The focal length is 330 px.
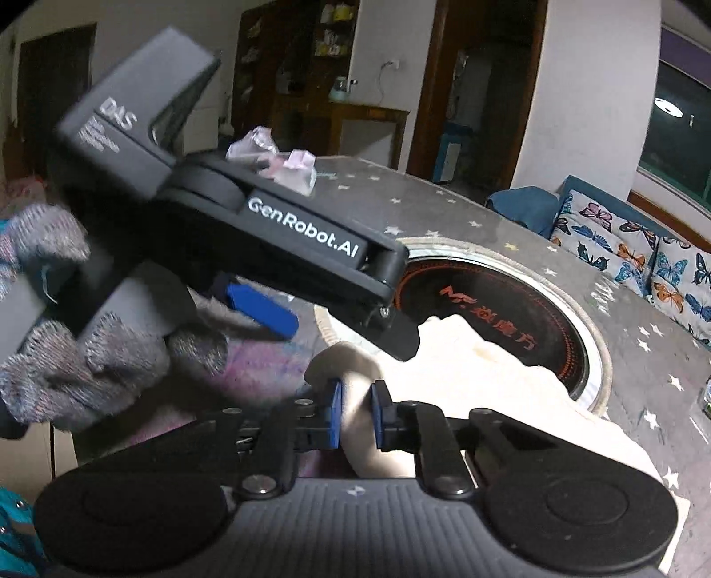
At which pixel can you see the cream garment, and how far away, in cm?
(489, 378), 19.7 cm

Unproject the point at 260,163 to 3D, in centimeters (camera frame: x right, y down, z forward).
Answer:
(-16.6, -25.1, 52.1)

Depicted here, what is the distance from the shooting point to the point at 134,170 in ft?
0.279

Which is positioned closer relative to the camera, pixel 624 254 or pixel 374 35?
pixel 624 254

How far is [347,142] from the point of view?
8.935ft

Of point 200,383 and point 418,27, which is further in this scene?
point 418,27

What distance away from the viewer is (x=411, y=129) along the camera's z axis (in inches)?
92.84

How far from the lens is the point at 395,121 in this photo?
2.299 meters

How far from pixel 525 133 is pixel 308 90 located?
91.73 inches

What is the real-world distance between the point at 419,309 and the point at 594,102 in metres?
2.140

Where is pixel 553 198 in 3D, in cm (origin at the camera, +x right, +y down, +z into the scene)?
(111.1, -61.2, 154.3)

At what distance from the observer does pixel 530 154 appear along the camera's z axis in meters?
1.792

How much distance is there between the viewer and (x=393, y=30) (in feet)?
6.629

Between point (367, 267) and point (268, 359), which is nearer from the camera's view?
point (367, 267)

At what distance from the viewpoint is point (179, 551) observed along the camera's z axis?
3.3 centimetres

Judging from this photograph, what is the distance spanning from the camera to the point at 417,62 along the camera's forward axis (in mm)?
2039

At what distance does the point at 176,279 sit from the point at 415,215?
0.438 m

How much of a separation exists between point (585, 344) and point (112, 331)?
0.400 meters
